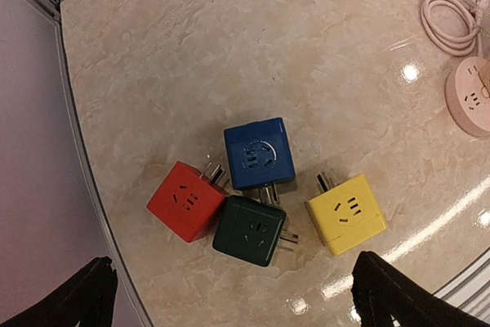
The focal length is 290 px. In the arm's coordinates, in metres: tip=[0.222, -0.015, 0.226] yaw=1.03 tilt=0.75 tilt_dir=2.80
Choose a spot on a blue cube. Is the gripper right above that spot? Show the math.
Blue cube: pixel (258, 150)
Going straight down, the gripper lands at: (266, 235)
Error right in the image: about -0.004 m
Error up in the image: about 0.078 m
Image right, in the arm's axes = (cos(yaw), sin(yaw)) = (cos(1.03), sin(1.03)) = (0.515, 0.857)
Image up, in the arm's axes = (-sin(yaw), cos(yaw)) = (-0.857, 0.515)
Move = error right * image right + error up * image up = -0.004 * (0.515, 0.857) + 0.078 * (-0.857, 0.515) = (-0.069, 0.037) m
Target = tip + move = (0.222, -0.015) + (-0.069, 0.037) = (0.153, 0.022) m
Length of the move = sqrt((-0.069)^2 + 0.037^2) = 0.078 m
Lined up (within 0.02 m)? 0.078 >= 0.02, so no
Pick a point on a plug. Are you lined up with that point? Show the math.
Plug: pixel (188, 202)
Going straight down, the gripper lands at: (266, 235)
Error right in the image: about -0.073 m
Error up in the image: about 0.032 m
Image right, in the arm's axes = (cos(yaw), sin(yaw)) = (cos(1.03), sin(1.03)) = (0.515, 0.857)
Image up, in the arm's axes = (-sin(yaw), cos(yaw)) = (-0.857, 0.515)
Move = error right * image right + error up * image up = -0.073 * (0.515, 0.857) + 0.032 * (-0.857, 0.515) = (-0.065, -0.046) m
Target = tip + move = (0.222, -0.015) + (-0.065, -0.046) = (0.157, -0.061) m
Length of the move = sqrt((-0.065)^2 + (-0.046)^2) = 0.080 m
Lined up (within 0.02 m)? 0.080 >= 0.02, so no
